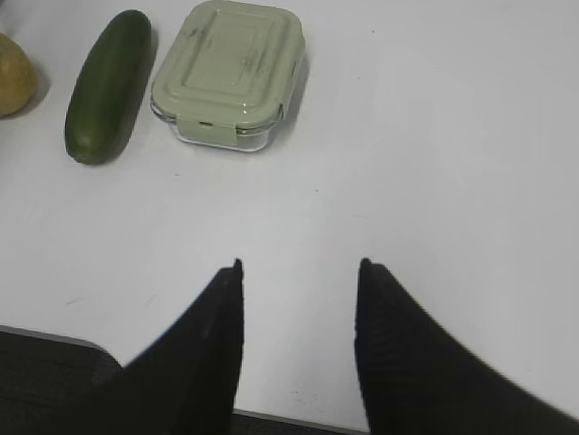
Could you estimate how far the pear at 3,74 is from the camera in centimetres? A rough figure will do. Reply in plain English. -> It's roughly 41 centimeters from the lens.
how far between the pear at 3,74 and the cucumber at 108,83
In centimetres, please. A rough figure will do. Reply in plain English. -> Roughly 8 centimeters in a straight line.
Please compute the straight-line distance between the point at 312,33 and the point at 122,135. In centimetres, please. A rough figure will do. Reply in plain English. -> The distance is about 22 centimeters.
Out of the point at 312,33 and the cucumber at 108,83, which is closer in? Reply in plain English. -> The cucumber at 108,83 is nearer the lens.
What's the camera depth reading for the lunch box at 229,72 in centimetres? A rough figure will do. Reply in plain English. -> That's 39 centimeters.
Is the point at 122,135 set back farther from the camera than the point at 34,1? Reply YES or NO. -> NO
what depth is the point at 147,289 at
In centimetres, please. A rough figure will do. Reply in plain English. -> Around 36 centimeters.
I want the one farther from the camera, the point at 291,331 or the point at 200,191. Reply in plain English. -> The point at 200,191, by depth.
